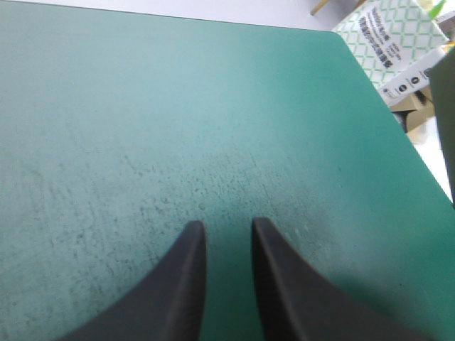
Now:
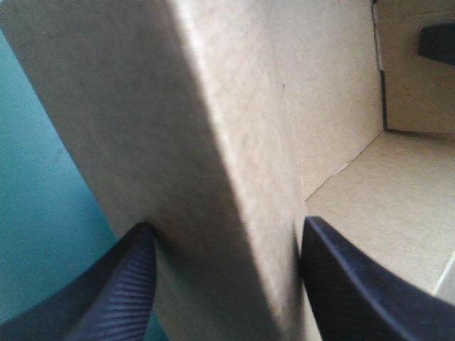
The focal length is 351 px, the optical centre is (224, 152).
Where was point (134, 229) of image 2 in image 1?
on the gripper
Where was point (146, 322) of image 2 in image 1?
on the gripper
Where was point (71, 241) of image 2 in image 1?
out of view
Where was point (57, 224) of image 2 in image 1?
out of view
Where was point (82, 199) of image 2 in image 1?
out of view
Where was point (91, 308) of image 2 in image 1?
on the gripper
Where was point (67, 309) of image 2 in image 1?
on the gripper
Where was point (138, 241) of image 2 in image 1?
on the gripper
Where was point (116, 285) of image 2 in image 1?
on the gripper
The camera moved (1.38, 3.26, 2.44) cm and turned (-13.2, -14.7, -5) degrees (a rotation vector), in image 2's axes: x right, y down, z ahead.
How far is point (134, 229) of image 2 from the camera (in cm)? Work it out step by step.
Match in image 1: it moves with the camera, so can't triangulate
Depth by eye ≈ 10.8 cm
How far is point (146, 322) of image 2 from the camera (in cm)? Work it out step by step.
Match in image 1: it moves with the camera, so can't triangulate
Depth by eye ≈ 10.5 cm
